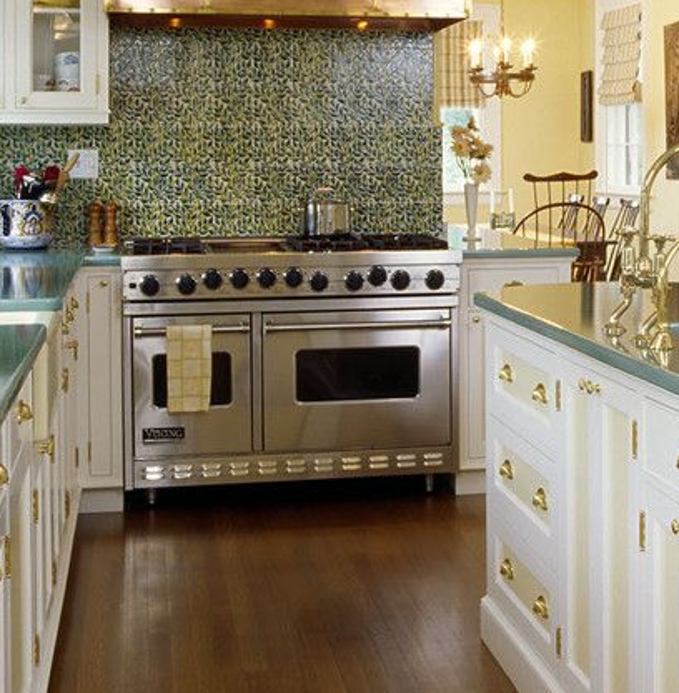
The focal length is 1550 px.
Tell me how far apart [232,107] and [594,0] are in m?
6.43

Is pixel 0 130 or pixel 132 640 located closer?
pixel 132 640

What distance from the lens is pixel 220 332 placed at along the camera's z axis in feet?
19.2

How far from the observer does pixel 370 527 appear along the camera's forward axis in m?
5.64

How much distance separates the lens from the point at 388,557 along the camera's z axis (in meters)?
5.20

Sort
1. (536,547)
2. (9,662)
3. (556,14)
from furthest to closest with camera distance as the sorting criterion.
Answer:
(556,14) > (536,547) > (9,662)

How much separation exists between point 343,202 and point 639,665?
3745mm

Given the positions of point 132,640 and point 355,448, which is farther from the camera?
point 355,448

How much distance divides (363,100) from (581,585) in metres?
3.49

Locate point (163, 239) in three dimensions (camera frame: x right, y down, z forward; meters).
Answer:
(-0.70, -0.43, 6.30)

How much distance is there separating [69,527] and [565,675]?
1.99m

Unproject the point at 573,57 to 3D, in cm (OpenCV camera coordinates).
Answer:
(191, -236, 1247)

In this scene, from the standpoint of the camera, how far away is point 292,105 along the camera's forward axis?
6.43 m

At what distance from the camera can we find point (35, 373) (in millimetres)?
3624

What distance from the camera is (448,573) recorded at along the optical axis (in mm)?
4982

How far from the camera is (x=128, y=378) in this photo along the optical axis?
19.2 ft

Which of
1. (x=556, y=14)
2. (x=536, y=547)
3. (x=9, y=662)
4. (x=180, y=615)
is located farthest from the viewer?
(x=556, y=14)

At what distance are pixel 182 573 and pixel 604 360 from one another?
2.40 metres

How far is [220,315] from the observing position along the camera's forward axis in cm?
584

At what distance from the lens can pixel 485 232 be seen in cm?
684

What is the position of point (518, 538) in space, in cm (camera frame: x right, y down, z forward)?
(45, 48, 393)

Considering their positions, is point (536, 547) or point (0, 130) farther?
point (0, 130)

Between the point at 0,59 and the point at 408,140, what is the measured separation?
1.69 metres
